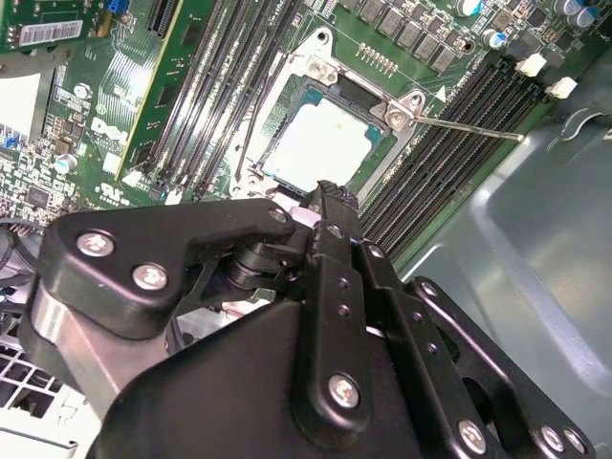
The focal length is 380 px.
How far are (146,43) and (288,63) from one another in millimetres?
68

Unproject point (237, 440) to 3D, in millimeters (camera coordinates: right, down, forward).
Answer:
(-10, 31, 54)

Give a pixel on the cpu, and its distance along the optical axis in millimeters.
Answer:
[325, 142], 196 millimeters

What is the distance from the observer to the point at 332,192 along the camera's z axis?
6.07 inches

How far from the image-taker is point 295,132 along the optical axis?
0.19m

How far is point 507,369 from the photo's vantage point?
9.6 centimetres

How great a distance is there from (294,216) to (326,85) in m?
0.09

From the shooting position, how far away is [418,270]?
0.785ft

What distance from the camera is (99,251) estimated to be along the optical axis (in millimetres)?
67

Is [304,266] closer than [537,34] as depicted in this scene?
Yes

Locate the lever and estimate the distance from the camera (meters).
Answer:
[468,127], 0.196 meters

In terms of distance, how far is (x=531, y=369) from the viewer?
145 millimetres

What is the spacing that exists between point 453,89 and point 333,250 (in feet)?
0.42

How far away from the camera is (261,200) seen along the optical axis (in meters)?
0.12

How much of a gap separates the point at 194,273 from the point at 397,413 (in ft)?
0.19

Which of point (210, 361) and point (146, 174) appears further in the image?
point (146, 174)

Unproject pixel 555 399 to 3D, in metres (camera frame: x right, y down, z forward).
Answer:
(0.089, 0.061, 0.133)

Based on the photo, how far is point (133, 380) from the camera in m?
0.06
